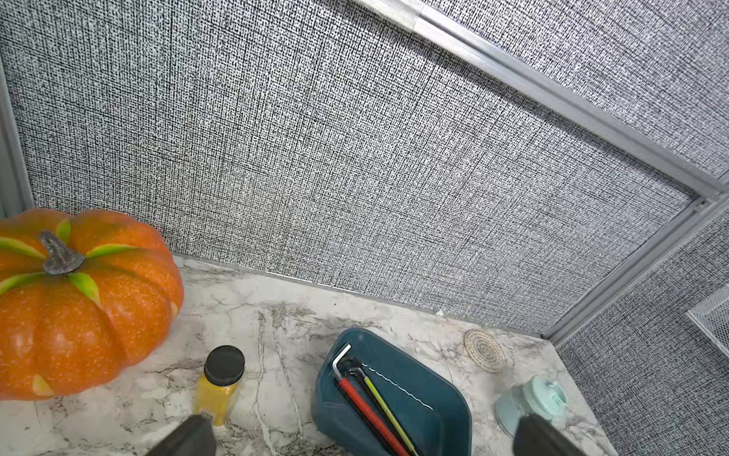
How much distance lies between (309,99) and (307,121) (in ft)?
0.101

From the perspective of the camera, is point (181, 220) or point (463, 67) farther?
point (181, 220)

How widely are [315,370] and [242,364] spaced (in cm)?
17.3

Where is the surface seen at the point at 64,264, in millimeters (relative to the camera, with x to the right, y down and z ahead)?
(-325, 38, 334)

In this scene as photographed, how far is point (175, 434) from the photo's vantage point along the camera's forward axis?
0.251 feet

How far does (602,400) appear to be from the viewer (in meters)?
0.736

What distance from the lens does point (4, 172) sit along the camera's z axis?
0.441m

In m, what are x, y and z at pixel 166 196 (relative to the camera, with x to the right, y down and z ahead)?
(-0.338, -0.049, 0.540)

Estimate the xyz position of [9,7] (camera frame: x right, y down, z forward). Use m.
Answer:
(-0.430, -0.248, 0.393)

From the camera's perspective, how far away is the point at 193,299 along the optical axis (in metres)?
0.507

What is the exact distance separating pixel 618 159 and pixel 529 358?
44.6cm

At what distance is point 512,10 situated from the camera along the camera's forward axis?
0.466 m

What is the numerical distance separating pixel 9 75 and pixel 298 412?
580 millimetres

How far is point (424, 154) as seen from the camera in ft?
1.851

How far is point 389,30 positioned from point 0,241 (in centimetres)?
51.8

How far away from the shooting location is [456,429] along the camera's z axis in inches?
19.46

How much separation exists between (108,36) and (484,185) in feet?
2.014

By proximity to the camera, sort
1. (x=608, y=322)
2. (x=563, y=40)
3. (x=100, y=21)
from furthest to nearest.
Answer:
(x=608, y=322)
(x=563, y=40)
(x=100, y=21)

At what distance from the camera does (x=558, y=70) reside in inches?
20.43

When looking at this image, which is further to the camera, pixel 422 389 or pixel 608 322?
pixel 608 322

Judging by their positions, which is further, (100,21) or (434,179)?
(434,179)

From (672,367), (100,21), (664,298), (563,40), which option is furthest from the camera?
(664,298)

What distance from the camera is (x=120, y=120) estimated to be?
473 millimetres
